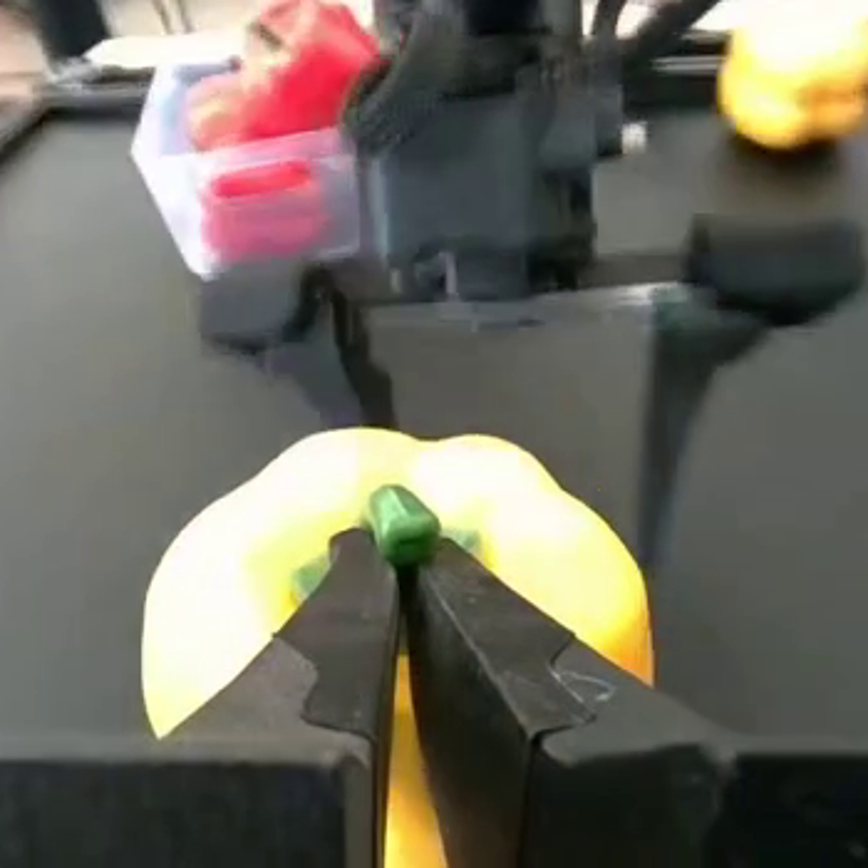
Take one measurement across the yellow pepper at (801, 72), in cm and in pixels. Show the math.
Real size ≈ 6.9 cm
Endpoints: (793, 23), (813, 142)
Size in the image = √((813 − 793)² + (142 − 23)²) = 121 px
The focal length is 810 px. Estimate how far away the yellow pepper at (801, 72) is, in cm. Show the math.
Distance from the camera = focal length × real size / size in the image = 810 × 6.9 / 121 = 46.2 cm
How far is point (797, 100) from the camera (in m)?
0.452
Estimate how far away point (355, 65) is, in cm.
44.4
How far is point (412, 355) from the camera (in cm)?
41.4
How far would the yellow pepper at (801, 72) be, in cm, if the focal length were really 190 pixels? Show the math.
Distance from the camera = focal length × real size / size in the image = 190 × 6.9 / 121 = 10.8 cm
